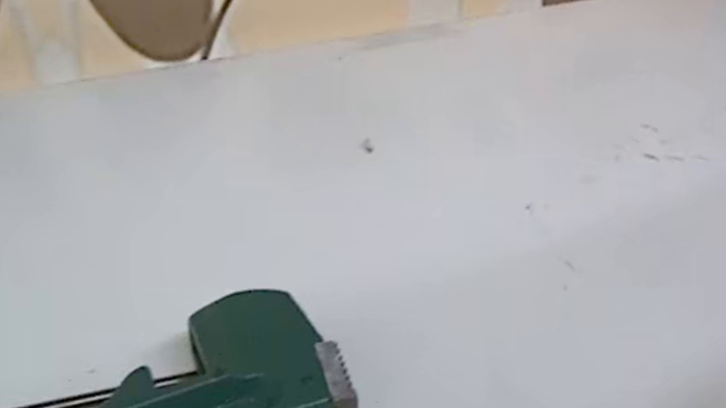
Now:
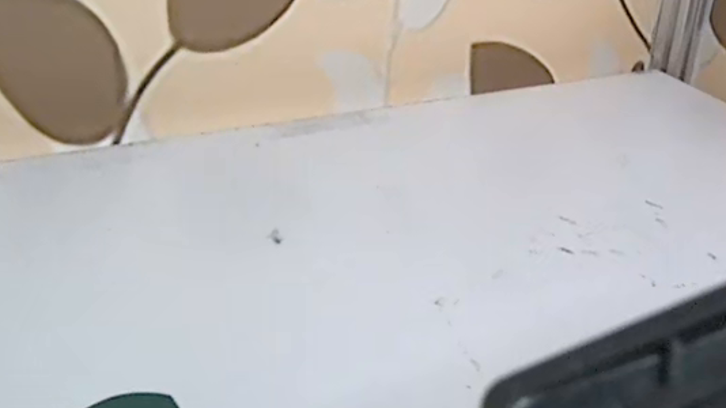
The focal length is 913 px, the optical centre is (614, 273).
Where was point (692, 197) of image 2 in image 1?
out of view
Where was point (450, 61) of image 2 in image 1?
out of view
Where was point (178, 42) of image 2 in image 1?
out of view
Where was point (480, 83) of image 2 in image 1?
out of view
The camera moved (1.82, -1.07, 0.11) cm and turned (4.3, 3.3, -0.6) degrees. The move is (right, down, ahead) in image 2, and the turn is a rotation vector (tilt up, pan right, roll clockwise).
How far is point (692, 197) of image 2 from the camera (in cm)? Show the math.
Same point in image 1: out of view, so can't triangulate
Estimated depth ≈ 61.2 cm
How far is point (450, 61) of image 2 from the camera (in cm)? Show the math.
Same point in image 1: out of view, so can't triangulate
Estimated depth ≈ 70.9 cm
